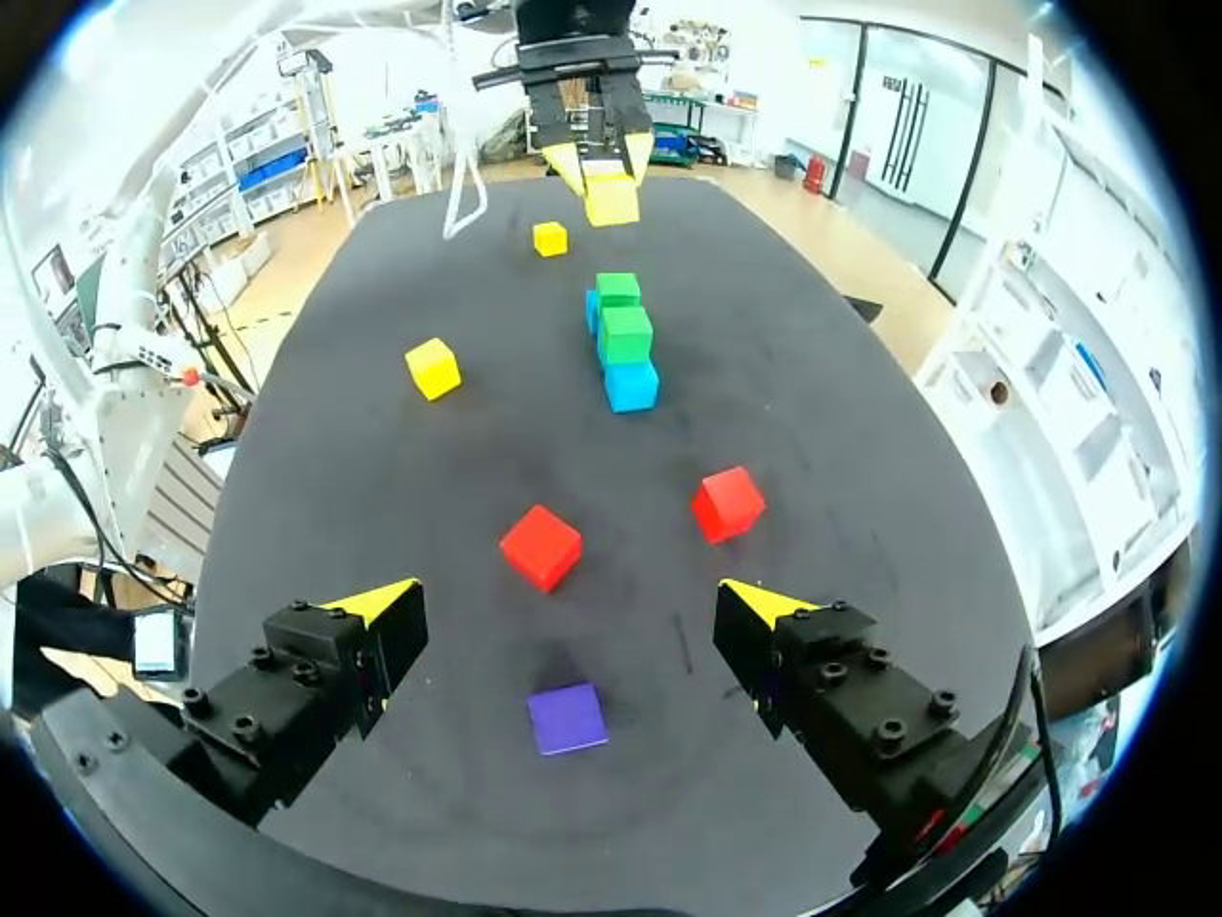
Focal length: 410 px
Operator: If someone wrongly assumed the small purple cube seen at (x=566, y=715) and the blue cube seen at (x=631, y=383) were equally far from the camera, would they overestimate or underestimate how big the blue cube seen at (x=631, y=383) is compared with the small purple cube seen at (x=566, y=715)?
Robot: underestimate
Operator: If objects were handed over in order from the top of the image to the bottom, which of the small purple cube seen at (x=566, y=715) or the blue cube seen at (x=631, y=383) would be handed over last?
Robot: the small purple cube
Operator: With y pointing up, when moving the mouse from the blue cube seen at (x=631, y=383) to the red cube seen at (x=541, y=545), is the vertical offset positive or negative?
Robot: negative
